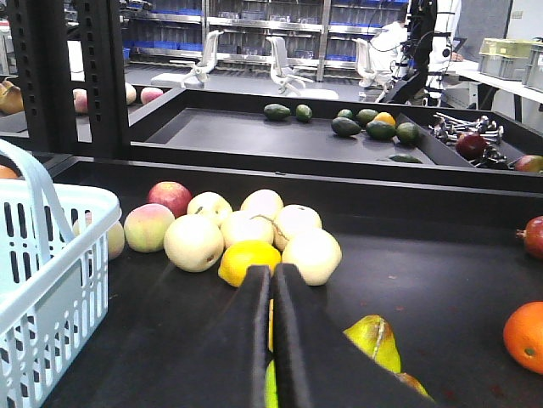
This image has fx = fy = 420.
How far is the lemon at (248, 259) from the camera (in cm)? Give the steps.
True span ≈ 8.6 cm
Opposite edges: (218, 273), (274, 248)
Span in the image = √((274 - 218)² + (273 - 248)²) = 61 px
Distance from the camera = focal length · true span / span in the image = 420 · 8.6 / 61 = 59.2 cm
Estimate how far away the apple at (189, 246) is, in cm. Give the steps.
True span ≈ 8.0 cm
Opposite edges: (173, 263), (214, 222)
Span in the image = √((214 - 173)² + (263 - 222)²) = 58 px
Distance from the camera = focal length · true span / span in the image = 420 · 8.0 / 58 = 57.9 cm
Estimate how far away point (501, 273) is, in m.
0.670
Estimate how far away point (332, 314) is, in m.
0.549
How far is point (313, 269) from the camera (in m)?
0.572
